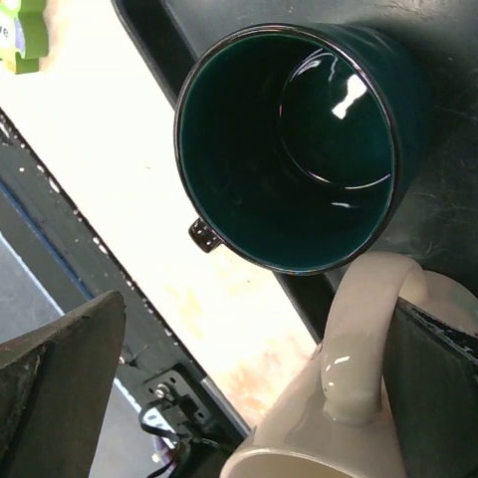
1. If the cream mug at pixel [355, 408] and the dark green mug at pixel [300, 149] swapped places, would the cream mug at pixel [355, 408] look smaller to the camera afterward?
yes
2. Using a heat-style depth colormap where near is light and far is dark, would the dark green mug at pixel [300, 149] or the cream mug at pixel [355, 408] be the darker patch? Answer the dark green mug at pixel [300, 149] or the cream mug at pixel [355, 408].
the dark green mug
